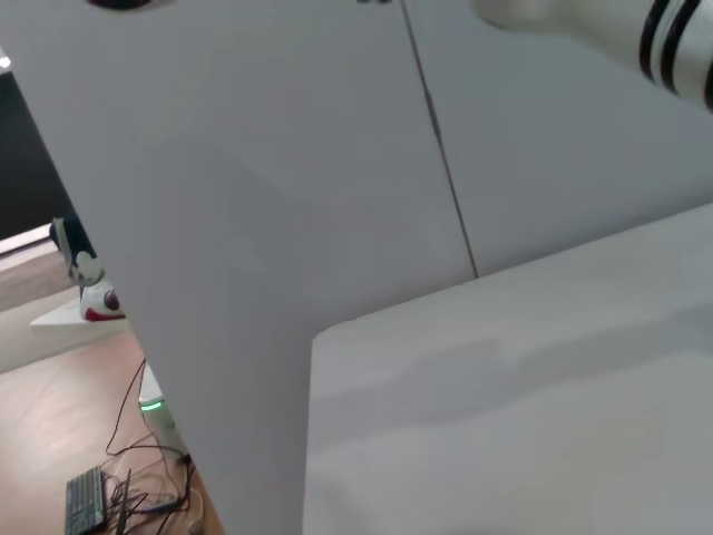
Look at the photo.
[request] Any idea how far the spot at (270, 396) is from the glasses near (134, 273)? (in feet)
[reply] not in the image
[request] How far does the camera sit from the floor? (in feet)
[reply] 6.5
